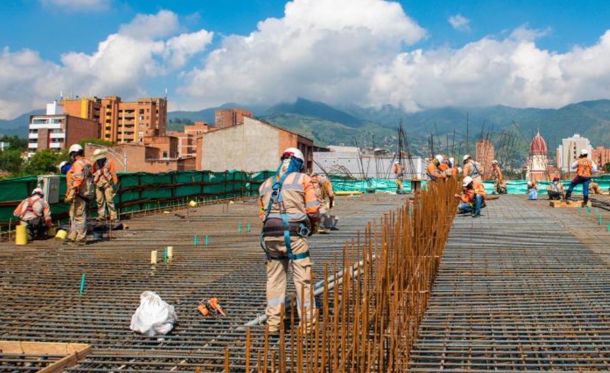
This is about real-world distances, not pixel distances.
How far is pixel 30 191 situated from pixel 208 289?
6584mm

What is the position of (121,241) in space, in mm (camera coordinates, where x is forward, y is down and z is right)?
(9422, 954, -3184)

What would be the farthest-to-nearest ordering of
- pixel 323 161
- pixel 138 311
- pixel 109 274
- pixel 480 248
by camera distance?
pixel 323 161, pixel 480 248, pixel 109 274, pixel 138 311

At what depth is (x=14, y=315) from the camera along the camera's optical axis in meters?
4.91

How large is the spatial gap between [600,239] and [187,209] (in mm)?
11195

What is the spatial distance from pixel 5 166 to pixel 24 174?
42.2 ft

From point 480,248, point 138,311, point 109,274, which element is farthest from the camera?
point 480,248

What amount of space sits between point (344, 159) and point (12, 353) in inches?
2003

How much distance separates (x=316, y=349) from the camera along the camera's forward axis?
265cm

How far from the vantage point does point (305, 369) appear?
11.3 ft

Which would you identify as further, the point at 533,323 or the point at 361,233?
the point at 361,233

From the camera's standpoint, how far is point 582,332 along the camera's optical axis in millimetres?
4188

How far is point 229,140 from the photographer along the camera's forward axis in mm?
44375

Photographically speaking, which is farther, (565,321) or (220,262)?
(220,262)

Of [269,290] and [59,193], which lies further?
[59,193]

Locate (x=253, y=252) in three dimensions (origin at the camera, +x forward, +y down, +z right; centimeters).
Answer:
(821, 100, -78)

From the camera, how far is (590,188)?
21.7 metres

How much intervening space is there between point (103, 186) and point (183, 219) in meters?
2.55

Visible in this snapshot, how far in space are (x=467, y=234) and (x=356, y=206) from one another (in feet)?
26.1

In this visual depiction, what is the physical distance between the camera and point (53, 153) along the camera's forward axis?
240ft

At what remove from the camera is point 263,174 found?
24406 mm

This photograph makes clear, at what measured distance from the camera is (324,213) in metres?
9.84

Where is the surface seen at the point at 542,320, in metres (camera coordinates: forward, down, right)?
(4.58, 1.13, 2.00)
